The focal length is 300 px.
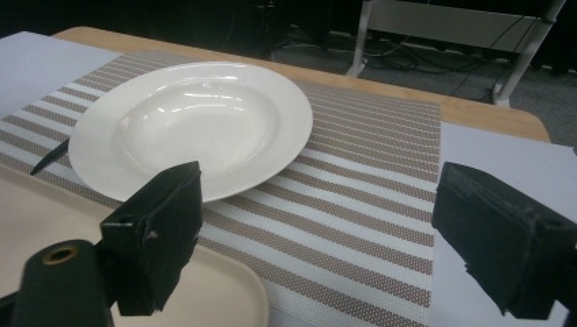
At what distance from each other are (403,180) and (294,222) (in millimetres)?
107

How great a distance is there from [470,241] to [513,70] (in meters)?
1.693

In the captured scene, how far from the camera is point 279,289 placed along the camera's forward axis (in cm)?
19.3

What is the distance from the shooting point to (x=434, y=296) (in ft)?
0.623

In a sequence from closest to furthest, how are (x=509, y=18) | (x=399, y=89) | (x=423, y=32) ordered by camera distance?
(x=399, y=89) → (x=509, y=18) → (x=423, y=32)

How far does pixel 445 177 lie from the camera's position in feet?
0.281

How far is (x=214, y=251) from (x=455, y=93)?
1.695 metres

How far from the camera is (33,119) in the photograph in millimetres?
325

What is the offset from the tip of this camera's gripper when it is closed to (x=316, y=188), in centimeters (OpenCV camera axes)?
(1.6, 1.5, 14.3)

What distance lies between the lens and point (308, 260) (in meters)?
0.207

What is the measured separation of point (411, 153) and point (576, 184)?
141 mm

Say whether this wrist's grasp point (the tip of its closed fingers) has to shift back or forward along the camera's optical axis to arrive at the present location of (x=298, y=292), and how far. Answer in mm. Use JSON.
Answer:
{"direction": "forward", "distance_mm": 80}

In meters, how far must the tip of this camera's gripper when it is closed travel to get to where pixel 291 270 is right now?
0.112

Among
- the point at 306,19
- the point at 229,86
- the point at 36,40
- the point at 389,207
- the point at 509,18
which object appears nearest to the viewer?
the point at 389,207

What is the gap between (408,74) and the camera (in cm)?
169.5

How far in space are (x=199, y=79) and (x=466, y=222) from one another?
0.316 metres

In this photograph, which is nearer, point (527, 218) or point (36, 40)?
point (527, 218)

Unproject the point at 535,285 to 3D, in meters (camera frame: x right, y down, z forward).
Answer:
(0.052, 0.026, 0.062)

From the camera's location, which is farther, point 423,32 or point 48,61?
point 423,32

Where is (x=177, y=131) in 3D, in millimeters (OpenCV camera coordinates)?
(-111, -32, 298)

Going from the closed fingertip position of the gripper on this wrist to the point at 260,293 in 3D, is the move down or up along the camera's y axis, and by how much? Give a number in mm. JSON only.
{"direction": "down", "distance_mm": 73}

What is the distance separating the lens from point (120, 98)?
298 millimetres

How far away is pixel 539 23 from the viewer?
1214 mm

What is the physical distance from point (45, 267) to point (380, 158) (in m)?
0.266

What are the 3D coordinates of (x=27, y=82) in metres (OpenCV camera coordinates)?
(-0.339, -0.105, 0.383)

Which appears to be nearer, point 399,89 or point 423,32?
point 399,89

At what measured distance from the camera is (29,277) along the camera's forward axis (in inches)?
2.10
